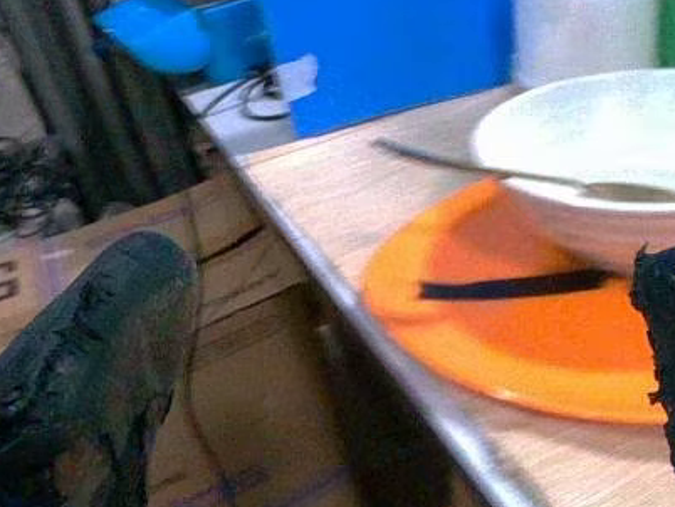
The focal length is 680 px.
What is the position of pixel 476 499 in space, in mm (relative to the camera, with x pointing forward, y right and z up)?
(265, 54, -95)

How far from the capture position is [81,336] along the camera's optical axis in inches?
2.85

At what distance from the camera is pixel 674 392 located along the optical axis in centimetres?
8.8

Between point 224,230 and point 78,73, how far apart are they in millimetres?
691

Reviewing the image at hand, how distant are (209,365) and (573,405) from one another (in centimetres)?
48.5

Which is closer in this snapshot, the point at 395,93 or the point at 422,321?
the point at 422,321

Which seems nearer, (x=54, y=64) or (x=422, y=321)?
(x=422, y=321)

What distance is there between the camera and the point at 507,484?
253mm

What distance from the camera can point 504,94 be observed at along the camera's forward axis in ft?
1.819

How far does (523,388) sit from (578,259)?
96 mm

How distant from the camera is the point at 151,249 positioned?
9.3 cm

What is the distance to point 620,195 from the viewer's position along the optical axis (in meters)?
0.355

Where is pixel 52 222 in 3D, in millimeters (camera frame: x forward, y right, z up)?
(1151, -471, 53)

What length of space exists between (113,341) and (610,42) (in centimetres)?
47.8

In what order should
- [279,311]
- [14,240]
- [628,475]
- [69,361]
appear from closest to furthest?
1. [69,361]
2. [628,475]
3. [279,311]
4. [14,240]

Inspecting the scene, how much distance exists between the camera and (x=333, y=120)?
1.819 ft

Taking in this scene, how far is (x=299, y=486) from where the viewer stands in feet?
2.665

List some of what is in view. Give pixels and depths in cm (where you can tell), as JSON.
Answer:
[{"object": "thin metal spoon", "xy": [539, 177]}, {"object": "white shallow bowl", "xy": [660, 160], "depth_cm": 35.9}]
